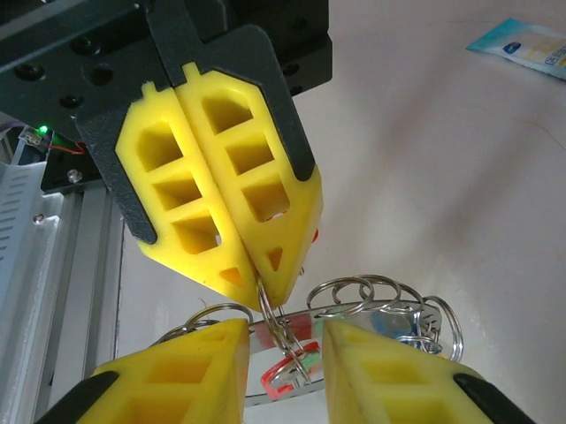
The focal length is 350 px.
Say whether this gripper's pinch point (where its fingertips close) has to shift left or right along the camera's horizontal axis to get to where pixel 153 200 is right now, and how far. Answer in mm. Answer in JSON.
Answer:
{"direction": "left", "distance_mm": 34}

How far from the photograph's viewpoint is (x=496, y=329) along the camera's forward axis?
232mm

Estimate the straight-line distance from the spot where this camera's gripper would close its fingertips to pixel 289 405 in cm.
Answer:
15.0

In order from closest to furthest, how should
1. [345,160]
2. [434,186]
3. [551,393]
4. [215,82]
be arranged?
[215,82] < [551,393] < [434,186] < [345,160]

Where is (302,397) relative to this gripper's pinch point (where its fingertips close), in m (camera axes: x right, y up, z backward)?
(0.012, -0.084, -0.125)

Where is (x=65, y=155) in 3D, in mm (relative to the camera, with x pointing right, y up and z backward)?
(-221, 58, -353)

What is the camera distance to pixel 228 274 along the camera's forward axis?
0.308 ft

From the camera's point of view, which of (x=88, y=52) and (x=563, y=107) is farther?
(x=563, y=107)

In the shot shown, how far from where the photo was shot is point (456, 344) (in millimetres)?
224

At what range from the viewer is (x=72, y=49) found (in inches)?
3.46

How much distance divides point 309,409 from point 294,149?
0.188 metres

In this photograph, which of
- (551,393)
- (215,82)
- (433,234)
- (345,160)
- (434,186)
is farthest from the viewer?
(345,160)

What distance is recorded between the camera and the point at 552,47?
0.391 m

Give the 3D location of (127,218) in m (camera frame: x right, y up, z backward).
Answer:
(-0.040, -0.002, -0.090)

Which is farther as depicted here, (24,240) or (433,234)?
(24,240)

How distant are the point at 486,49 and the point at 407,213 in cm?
27.6

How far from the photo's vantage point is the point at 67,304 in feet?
0.887

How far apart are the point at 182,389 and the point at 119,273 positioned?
0.829ft

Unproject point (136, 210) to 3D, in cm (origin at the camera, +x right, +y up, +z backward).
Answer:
(-3.7, 0.0, -9.0)

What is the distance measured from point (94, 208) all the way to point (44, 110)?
25.1cm

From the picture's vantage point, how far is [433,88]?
15.33 inches

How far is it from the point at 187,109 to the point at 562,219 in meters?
0.315

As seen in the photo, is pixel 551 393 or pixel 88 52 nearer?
pixel 88 52

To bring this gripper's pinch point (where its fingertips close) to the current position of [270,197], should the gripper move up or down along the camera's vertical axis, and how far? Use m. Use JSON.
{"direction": "up", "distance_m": 0.038}

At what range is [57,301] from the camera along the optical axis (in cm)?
27.2

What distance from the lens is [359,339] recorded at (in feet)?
0.257

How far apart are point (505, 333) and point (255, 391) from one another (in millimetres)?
170
